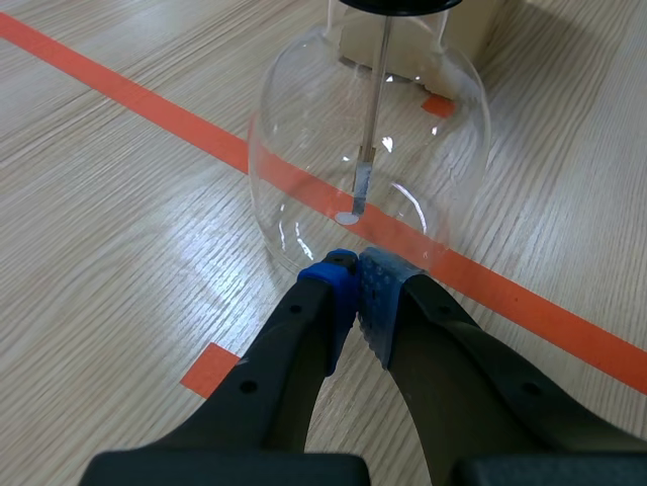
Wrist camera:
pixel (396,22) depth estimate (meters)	0.101
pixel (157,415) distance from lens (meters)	0.149
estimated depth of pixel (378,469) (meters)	0.142
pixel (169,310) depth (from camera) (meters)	0.172
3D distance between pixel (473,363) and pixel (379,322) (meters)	0.041
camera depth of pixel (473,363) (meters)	0.073
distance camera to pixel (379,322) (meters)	0.112
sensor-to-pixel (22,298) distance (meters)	0.172
